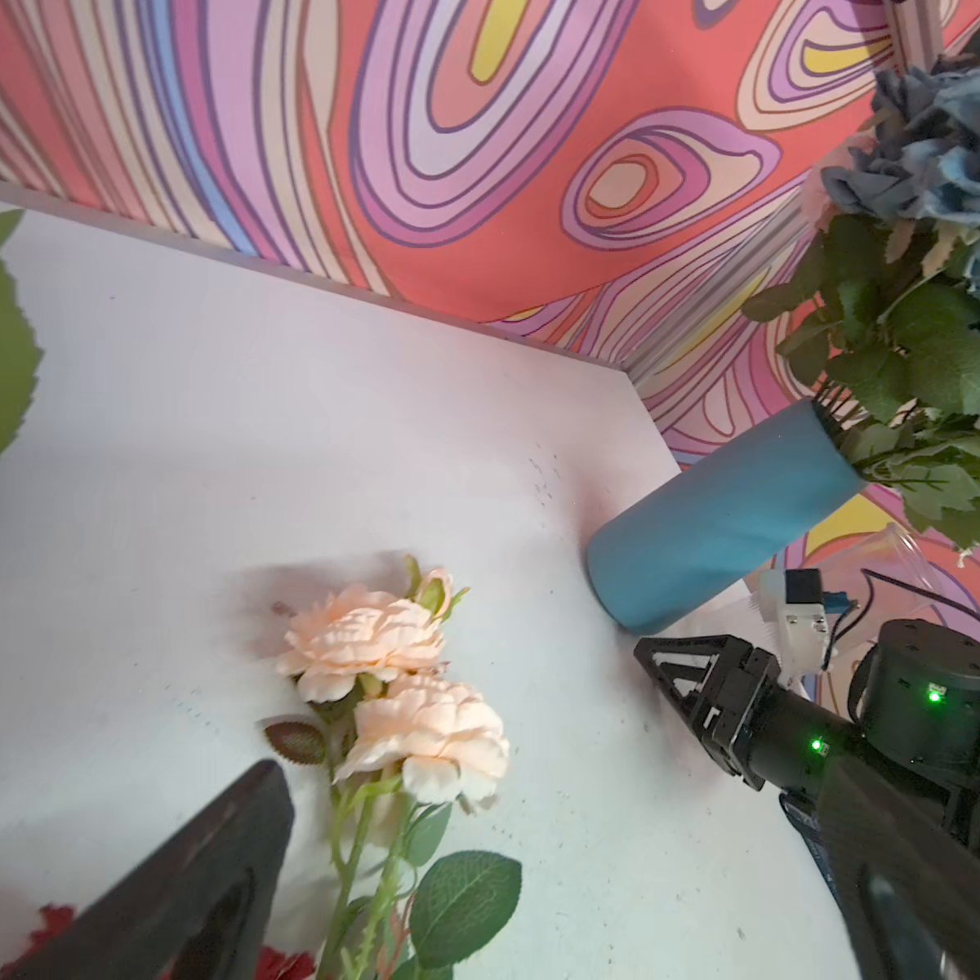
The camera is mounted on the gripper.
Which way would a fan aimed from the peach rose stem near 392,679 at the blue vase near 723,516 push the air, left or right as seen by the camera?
right

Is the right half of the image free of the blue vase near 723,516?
no

